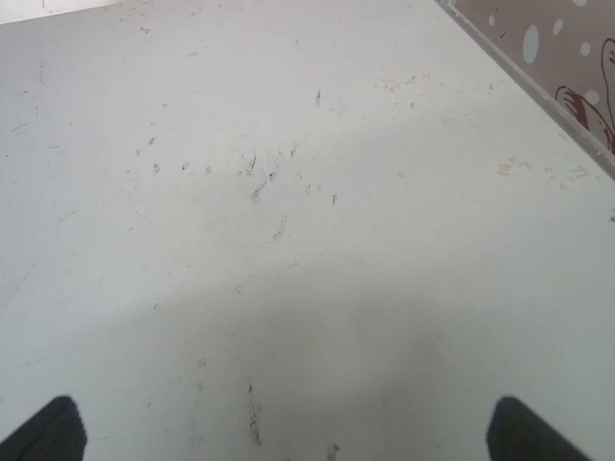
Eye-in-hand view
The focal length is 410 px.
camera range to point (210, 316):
0.200 metres
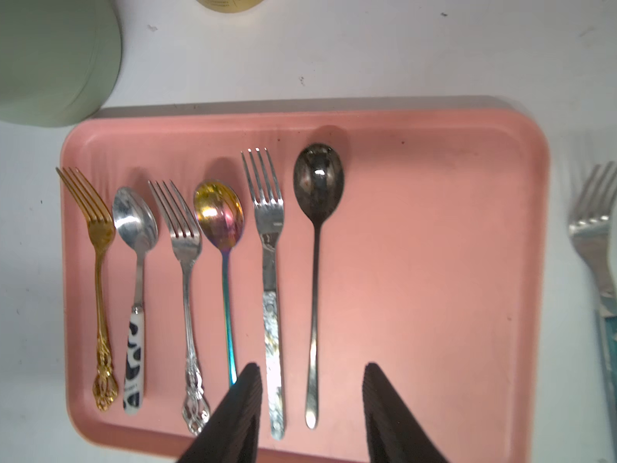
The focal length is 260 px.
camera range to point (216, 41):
0.211 metres
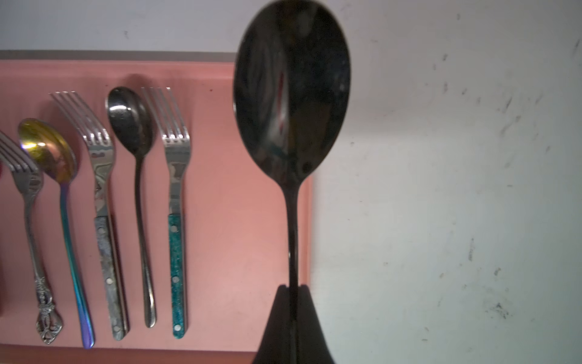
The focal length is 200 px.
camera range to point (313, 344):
0.062 metres
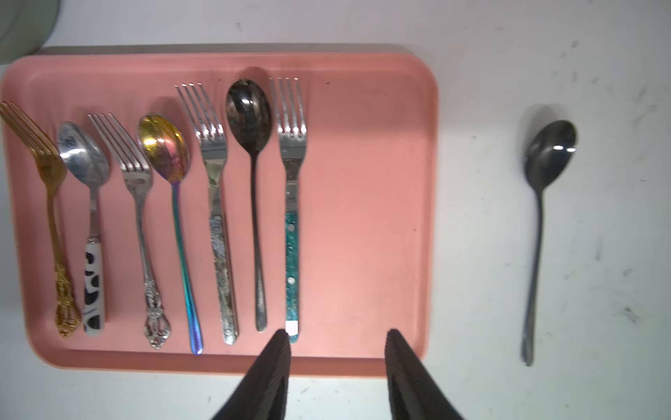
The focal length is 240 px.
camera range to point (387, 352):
0.092 metres
